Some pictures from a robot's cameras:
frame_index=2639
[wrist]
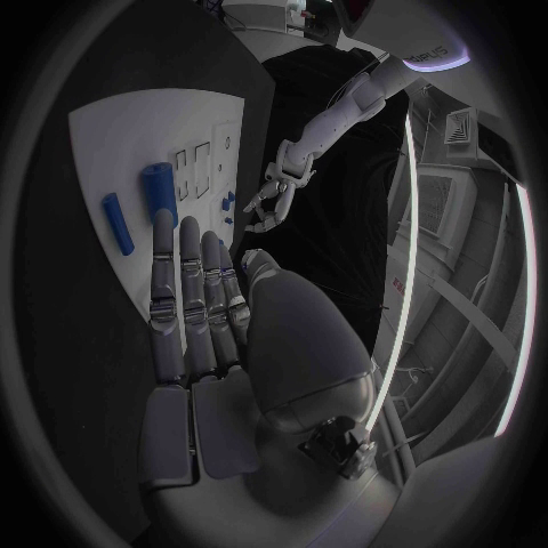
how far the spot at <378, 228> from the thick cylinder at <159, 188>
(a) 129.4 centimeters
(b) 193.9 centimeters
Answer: a
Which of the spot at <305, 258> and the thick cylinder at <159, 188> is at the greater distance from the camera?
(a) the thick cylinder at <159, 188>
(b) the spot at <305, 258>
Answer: b
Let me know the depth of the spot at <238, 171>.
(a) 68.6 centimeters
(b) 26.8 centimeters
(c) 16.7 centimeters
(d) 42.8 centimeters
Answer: d
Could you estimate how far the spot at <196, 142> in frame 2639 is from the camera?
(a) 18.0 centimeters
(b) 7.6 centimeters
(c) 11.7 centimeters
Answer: a
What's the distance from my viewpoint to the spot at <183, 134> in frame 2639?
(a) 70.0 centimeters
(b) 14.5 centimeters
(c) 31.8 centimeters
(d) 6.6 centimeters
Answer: b
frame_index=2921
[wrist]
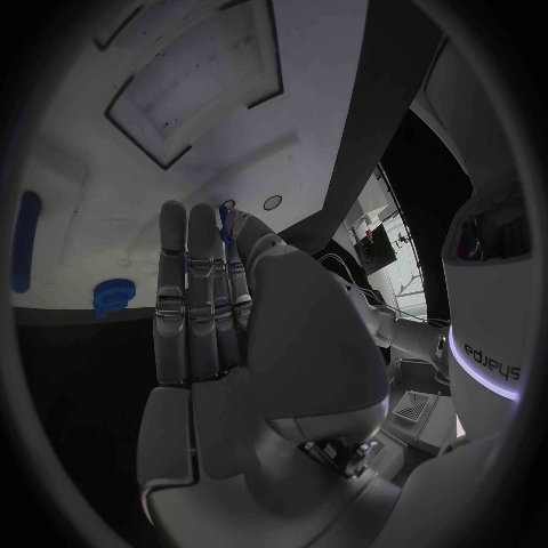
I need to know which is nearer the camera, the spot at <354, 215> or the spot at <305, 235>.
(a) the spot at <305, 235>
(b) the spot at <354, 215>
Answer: a
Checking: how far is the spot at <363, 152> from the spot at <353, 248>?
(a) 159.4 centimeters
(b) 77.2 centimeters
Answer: a
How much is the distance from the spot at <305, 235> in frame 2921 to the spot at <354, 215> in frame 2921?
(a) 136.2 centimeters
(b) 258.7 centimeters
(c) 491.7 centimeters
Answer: a
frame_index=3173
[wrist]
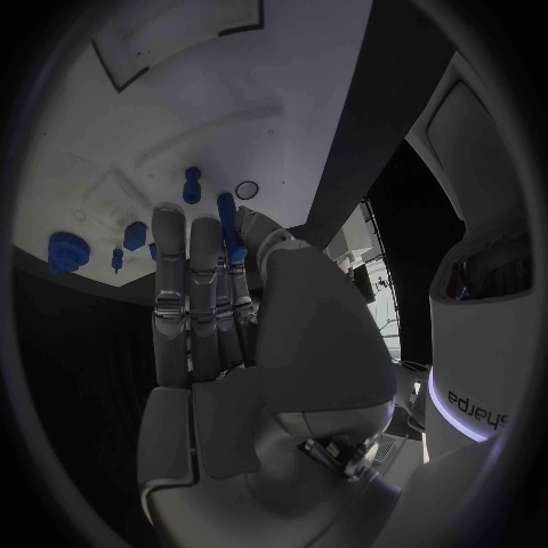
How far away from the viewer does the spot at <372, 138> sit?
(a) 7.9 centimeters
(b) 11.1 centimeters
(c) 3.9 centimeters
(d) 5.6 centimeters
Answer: b
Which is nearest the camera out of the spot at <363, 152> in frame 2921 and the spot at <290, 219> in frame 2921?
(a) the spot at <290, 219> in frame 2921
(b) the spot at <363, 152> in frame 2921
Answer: b
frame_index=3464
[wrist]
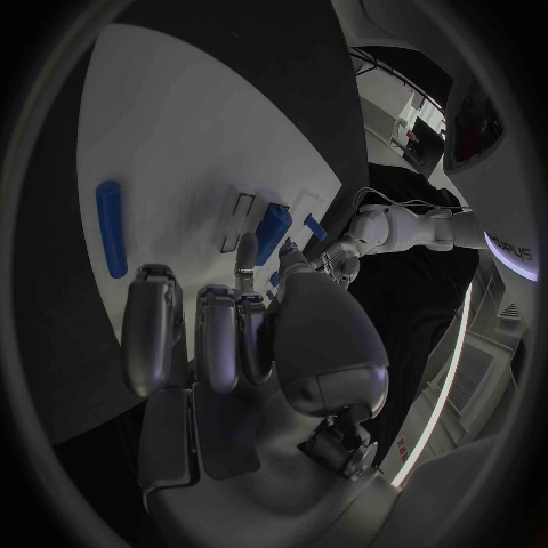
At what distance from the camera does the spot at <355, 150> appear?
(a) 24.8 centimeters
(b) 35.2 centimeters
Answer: a
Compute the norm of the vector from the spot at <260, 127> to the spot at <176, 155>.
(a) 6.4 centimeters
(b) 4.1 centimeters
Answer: a
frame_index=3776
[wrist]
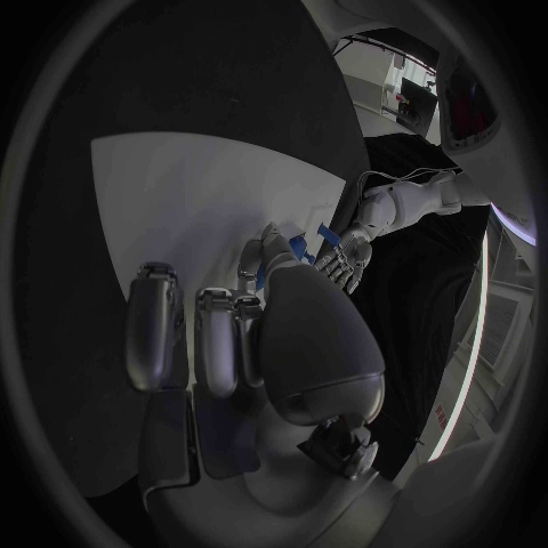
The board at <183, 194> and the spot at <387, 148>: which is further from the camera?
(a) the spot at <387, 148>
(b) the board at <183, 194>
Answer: a
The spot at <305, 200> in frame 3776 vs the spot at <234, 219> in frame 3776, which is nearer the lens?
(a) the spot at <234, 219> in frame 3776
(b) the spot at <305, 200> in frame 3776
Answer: a
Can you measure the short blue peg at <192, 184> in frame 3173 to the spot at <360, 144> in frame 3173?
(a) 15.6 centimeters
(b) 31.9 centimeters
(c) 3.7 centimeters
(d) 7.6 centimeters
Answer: a
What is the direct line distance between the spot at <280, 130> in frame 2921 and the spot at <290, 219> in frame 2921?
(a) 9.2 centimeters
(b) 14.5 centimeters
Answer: b
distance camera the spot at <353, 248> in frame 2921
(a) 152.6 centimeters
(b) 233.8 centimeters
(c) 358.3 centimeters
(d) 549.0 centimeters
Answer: a
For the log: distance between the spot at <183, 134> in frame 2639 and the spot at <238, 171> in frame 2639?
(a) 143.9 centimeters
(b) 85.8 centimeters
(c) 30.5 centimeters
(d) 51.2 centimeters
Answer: c
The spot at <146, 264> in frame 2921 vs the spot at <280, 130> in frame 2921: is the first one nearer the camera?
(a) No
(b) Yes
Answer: a
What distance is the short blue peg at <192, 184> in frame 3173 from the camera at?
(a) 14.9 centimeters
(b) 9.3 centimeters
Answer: b
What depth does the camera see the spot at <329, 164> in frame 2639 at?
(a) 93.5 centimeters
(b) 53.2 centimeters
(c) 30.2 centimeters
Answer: a
